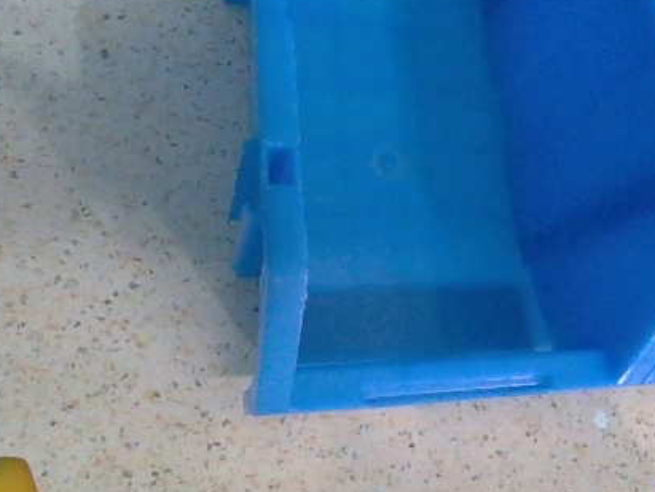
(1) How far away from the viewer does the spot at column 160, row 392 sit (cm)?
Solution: 25.3 centimeters
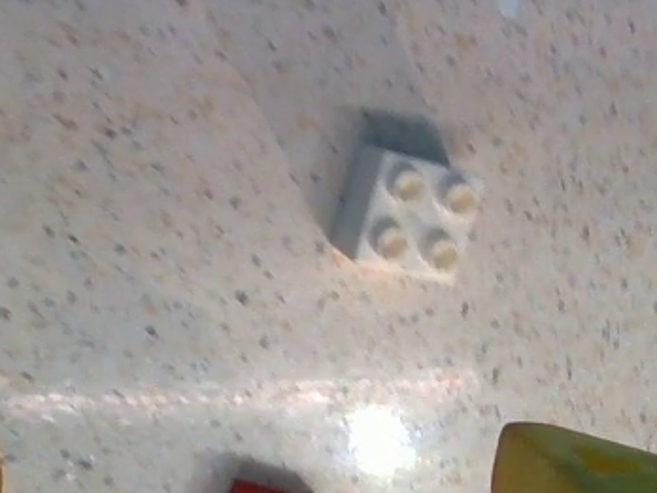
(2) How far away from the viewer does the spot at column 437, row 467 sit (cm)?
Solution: 25.5 centimeters
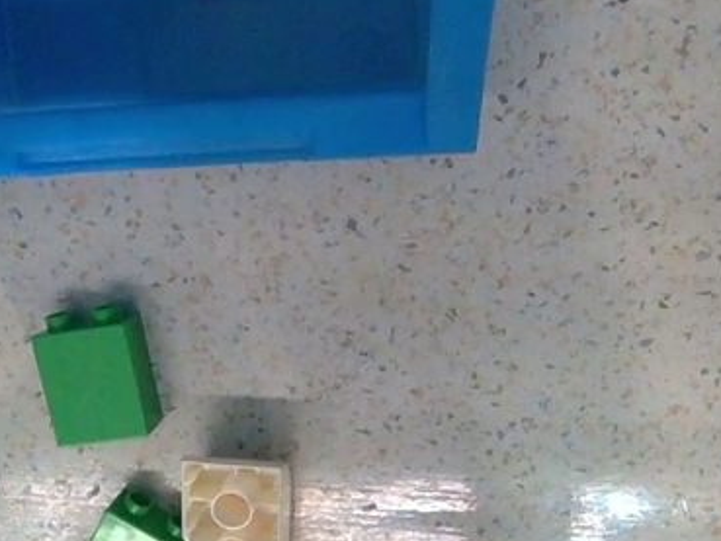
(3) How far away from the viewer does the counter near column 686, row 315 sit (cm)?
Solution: 23.8 centimeters
